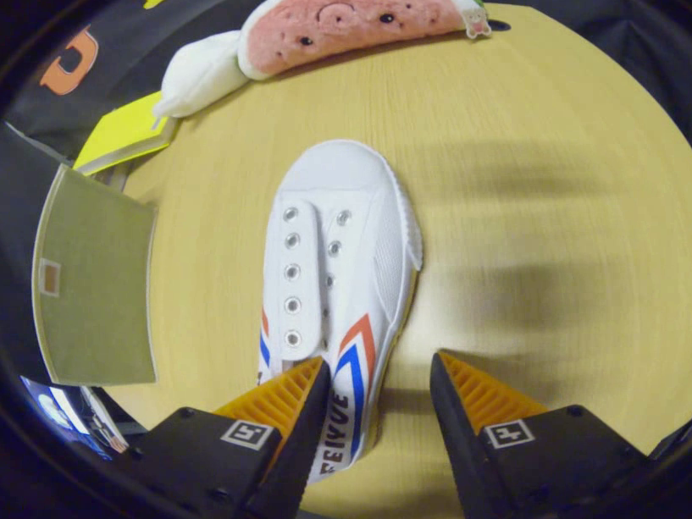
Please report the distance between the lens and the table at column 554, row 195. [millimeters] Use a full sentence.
In this image, the depth of the table at column 554, row 195 is roughly 124 mm.
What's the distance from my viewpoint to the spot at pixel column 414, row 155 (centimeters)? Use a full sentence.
The estimated depth of the spot at pixel column 414, row 155 from the camera is 16.5 cm.
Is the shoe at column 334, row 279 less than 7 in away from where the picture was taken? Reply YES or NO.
YES
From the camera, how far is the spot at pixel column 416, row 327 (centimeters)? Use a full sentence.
Seen from the camera, the spot at pixel column 416, row 327 lies at a depth of 14.1 cm.
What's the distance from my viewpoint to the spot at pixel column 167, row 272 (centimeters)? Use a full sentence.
Looking through the camera, the spot at pixel column 167, row 272 is about 24.6 cm away.
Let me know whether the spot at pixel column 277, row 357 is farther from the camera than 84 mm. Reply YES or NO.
YES
